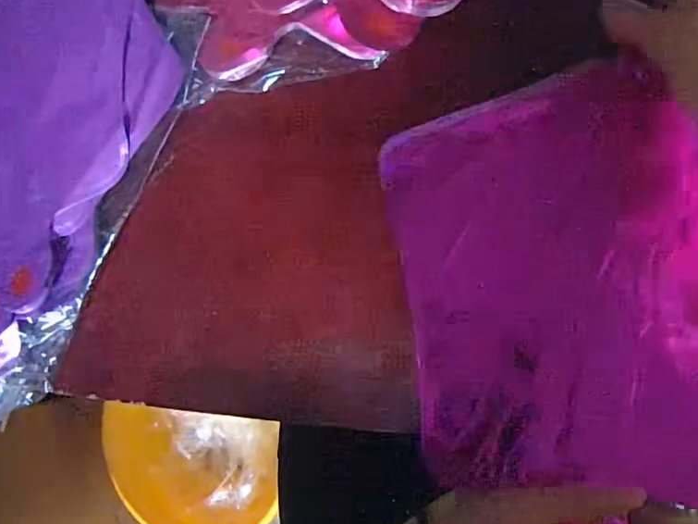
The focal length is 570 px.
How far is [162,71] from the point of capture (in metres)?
0.295

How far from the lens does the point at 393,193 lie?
27.2 cm

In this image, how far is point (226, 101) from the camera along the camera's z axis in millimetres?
301

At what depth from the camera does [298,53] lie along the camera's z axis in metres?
0.292
